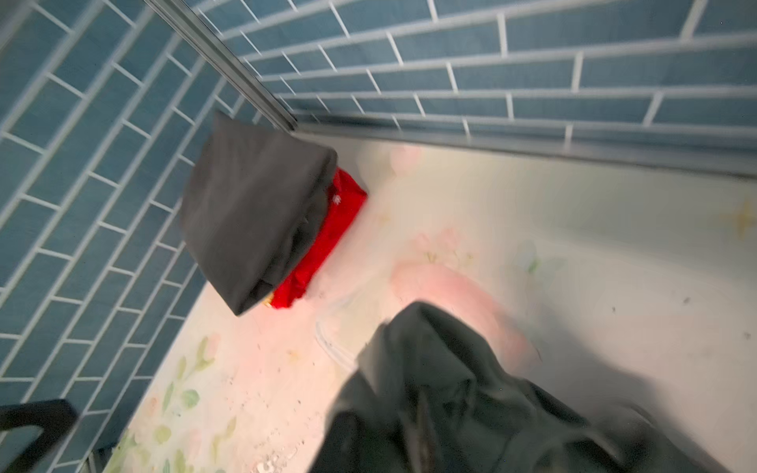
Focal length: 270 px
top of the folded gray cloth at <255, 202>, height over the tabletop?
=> It reaches 12.9 centimeters.
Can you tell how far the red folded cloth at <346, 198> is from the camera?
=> Estimated at 38.1 centimeters.
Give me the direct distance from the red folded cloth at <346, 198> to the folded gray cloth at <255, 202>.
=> About 11.9 centimeters, straight-line.
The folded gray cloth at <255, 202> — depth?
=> Estimated at 33.8 centimeters.
